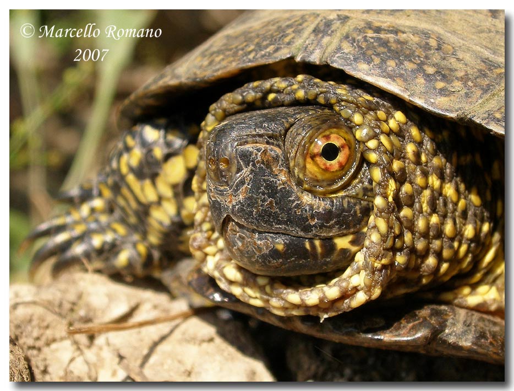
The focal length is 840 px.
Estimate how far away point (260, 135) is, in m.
0.128
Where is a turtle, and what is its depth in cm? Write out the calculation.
Position in the image: (317, 178)
Endpoints: (63, 195), (502, 175)
Apparent span = √((502 - 63)² + (195 - 175)²) = 439 px
Real span ≈ 7.2 cm
Distance from the camera = focal length · real span / apparent span = 840 · 7.2 / 439 = 13.8 cm
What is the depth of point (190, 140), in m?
0.157
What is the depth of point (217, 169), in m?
0.129
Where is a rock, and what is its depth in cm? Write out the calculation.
Position in the image: (130, 346)
Endpoints: (11, 317), (262, 357)
Apparent span = √((262 - 11)² + (357 - 317)²) = 254 px
Real span ≈ 4.7 cm
Distance from the camera = focal length · real span / apparent span = 840 · 4.7 / 254 = 15.5 cm
